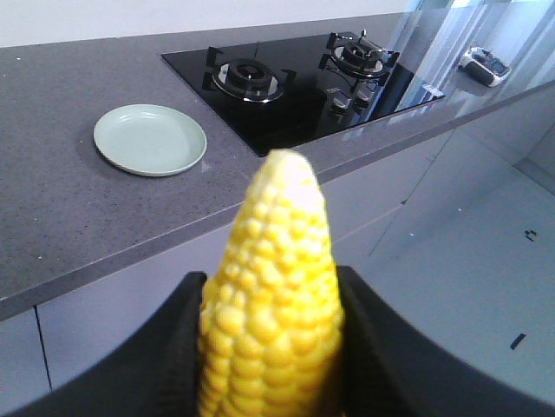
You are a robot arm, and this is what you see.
Prompt: depth of the surface at (253,293)
(in millimeters) A rough figure will do. Digits only.
Response: 95

Prompt: depth of the surface at (117,104)
(in millimeters) A rough figure will do. Digits only.
Response: 869

Prompt: depth of the surface at (260,193)
(in millimeters) A rough figure will do. Digits only.
Response: 100

Prompt: depth of the surface at (192,204)
(in millimeters) A rough figure will do. Digits only.
Response: 725

Prompt: depth of the surface at (476,281)
(in millimeters) A rough figure will do. Digits only.
Response: 1956

Prompt: depth of the surface at (105,276)
(in millimeters) A rough figure will do. Digits only.
Response: 651

